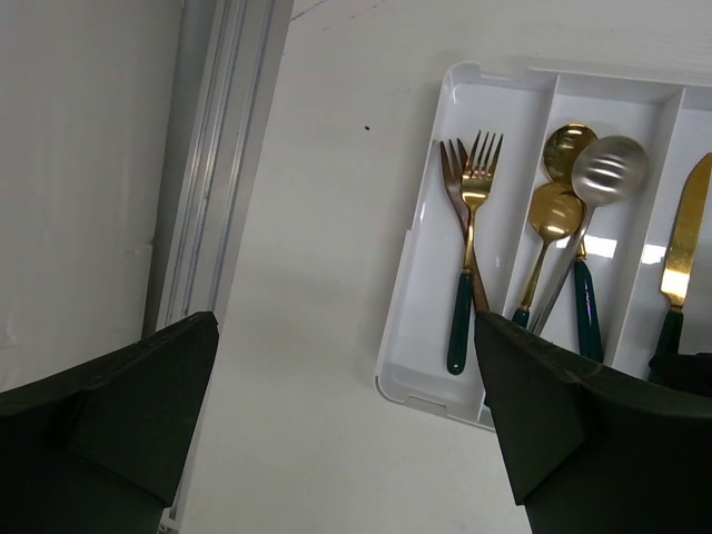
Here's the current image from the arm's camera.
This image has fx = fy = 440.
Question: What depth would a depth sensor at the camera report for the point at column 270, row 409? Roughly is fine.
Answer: 410 mm

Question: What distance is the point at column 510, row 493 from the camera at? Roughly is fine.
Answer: 355 mm

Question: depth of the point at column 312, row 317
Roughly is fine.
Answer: 397 mm

